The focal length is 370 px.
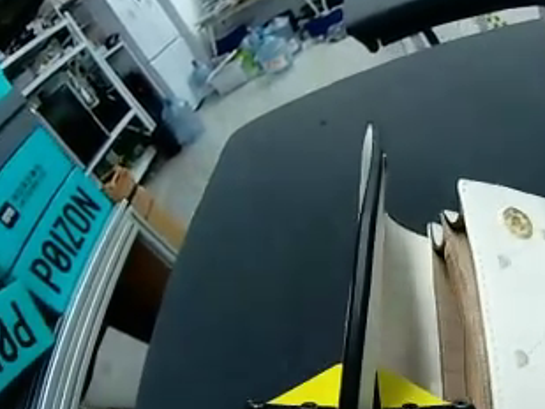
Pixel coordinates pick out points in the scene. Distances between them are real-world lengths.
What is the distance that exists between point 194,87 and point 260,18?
1.169 metres

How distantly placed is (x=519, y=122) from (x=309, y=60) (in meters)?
3.535

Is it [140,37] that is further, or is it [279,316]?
[140,37]

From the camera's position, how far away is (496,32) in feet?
1.621

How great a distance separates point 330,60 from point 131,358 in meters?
2.988

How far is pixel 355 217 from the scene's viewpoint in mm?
379

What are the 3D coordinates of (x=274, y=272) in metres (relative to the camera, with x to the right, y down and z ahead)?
(0.001, 0.072, 0.394)

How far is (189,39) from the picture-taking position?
4458 millimetres

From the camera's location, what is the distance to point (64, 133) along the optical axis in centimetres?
301.9

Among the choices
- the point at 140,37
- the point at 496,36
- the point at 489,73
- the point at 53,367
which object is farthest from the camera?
the point at 140,37

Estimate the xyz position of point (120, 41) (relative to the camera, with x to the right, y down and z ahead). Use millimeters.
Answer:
(-1728, -1758, 3569)

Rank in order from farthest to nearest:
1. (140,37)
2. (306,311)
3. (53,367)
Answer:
(140,37)
(53,367)
(306,311)

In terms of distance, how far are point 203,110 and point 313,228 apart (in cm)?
416.5

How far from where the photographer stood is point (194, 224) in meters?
0.576

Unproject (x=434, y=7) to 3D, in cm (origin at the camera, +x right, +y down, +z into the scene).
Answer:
(39.0, -52.9, 81.5)

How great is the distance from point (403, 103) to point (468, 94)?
0.094 metres

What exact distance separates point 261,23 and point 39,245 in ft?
14.110

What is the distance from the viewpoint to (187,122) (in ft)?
12.333

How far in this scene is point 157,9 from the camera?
13.384 feet

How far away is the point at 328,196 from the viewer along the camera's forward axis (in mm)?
428

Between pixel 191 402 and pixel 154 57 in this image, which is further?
pixel 154 57

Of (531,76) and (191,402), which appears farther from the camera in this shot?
(531,76)

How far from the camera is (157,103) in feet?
12.784
